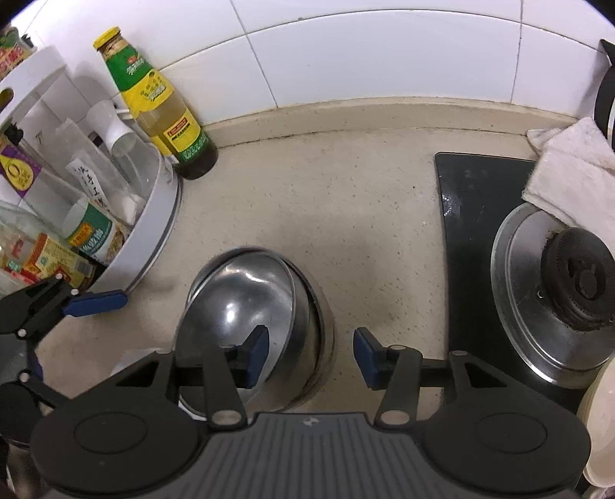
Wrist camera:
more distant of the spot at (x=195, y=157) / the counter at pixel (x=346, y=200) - the spot at (x=195, y=157)
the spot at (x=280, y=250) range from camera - 0.302 metres
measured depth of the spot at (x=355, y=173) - 0.326 metres
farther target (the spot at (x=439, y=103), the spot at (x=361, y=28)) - the spot at (x=439, y=103)
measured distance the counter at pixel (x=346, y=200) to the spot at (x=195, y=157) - 0.231 metres
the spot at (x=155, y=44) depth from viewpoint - 0.256 metres
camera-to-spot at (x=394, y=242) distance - 0.273 metres
